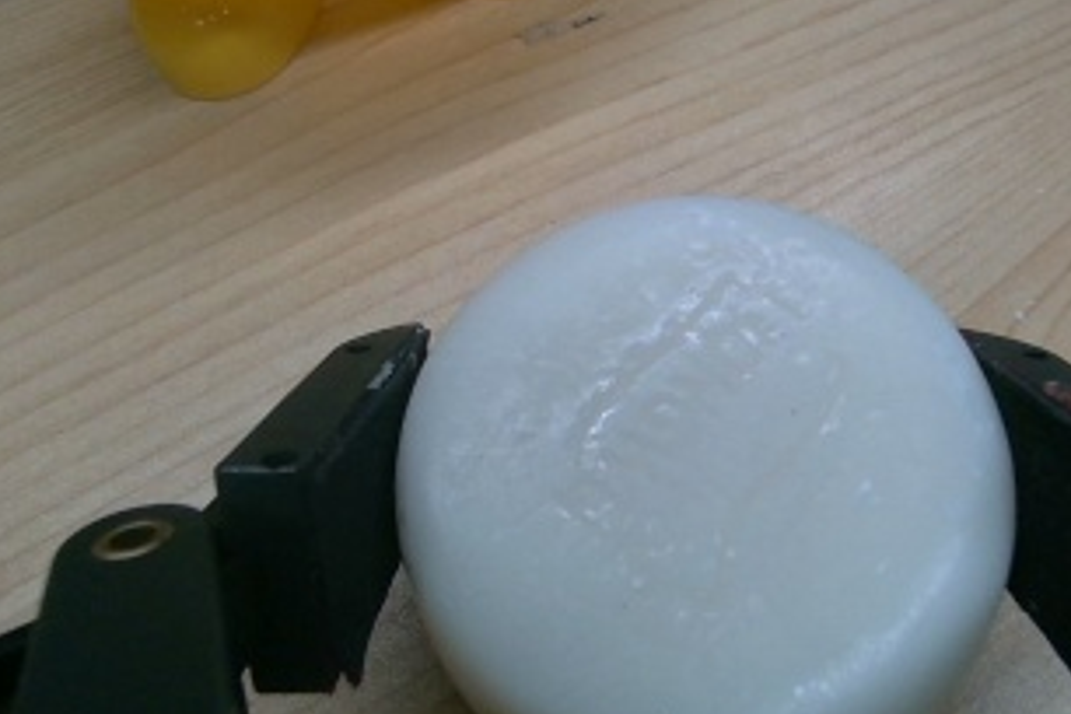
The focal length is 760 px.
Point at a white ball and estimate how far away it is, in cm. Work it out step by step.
Position in the image: (705, 463)
Edges: (400, 476), (1009, 476)
Apparent size = 1009 − 400 = 609 px
Physical size ≈ 6.0 cm
Distance from the camera = focal length × physical size ÷ apparent size = 760 × 6.0 ÷ 609 = 7.5 cm
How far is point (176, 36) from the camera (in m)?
0.14
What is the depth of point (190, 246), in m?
0.13
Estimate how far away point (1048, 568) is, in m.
0.08
